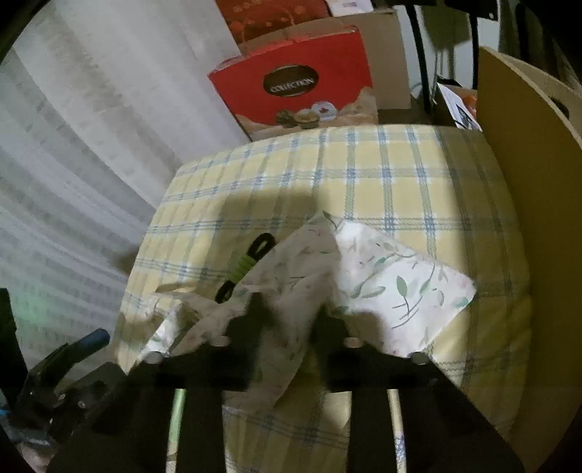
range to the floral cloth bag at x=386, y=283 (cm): 11.2
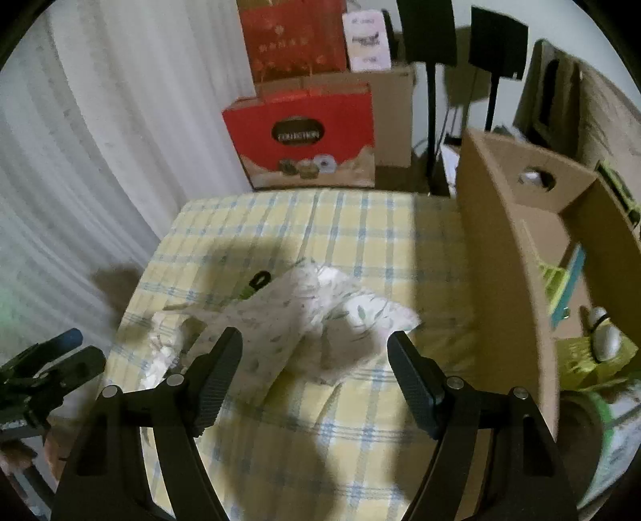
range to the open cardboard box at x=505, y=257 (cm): 12.7
